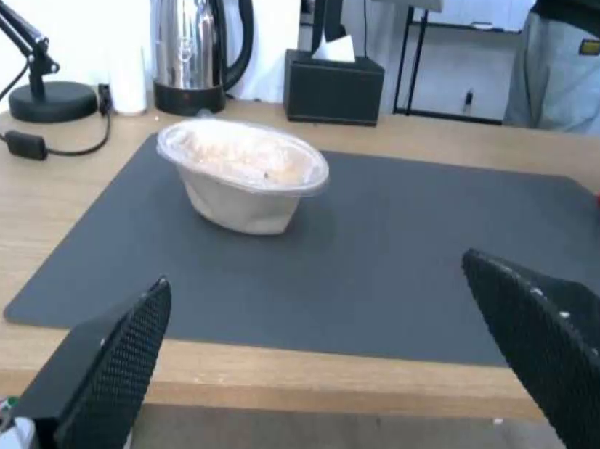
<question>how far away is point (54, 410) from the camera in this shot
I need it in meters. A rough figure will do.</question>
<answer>0.07 meters</answer>
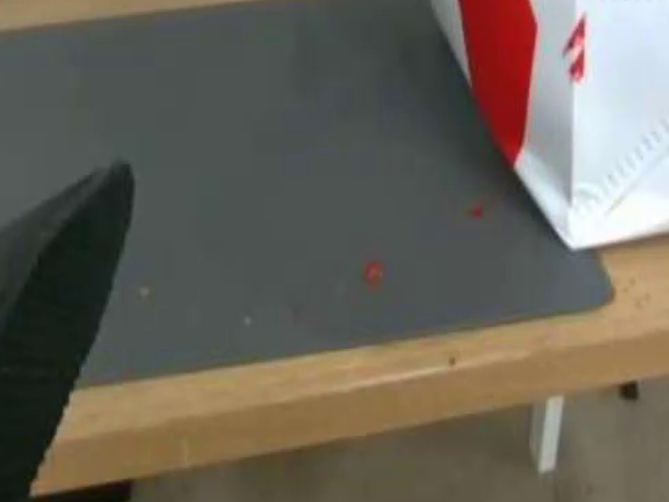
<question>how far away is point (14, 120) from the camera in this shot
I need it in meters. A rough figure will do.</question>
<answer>0.47 meters</answer>
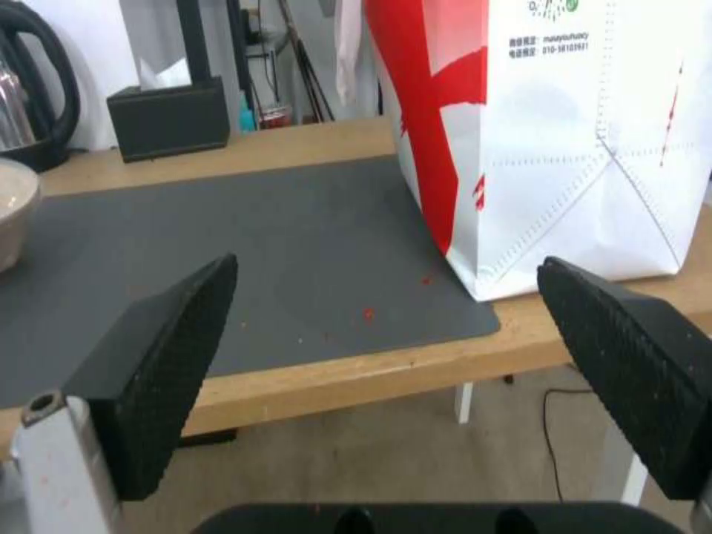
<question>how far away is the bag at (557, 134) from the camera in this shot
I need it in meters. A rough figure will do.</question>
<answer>0.28 meters</answer>
